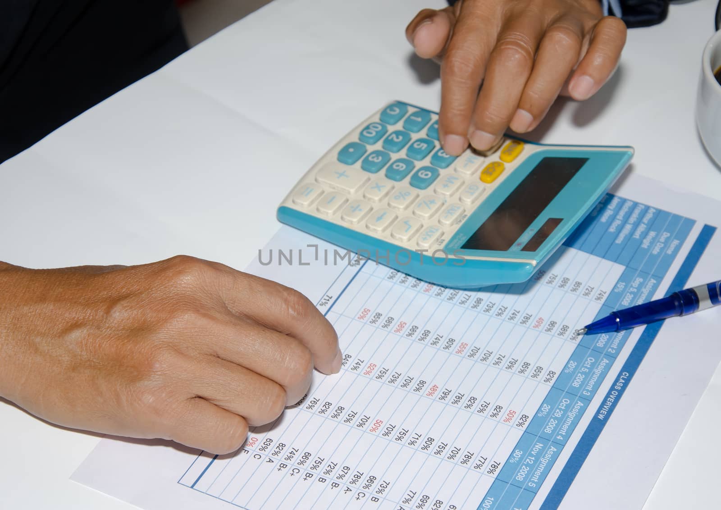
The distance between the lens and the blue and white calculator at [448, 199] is 47.1 centimeters.
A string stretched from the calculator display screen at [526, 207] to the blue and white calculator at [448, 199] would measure 3.7 centimeters.
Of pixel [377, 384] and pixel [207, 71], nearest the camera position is pixel [377, 384].
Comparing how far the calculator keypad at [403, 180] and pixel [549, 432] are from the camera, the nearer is pixel [549, 432].
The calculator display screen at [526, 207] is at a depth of 45.7 centimeters.
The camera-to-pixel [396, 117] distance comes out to 51.1 centimeters.
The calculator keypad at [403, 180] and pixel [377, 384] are 10.7 centimeters apart.
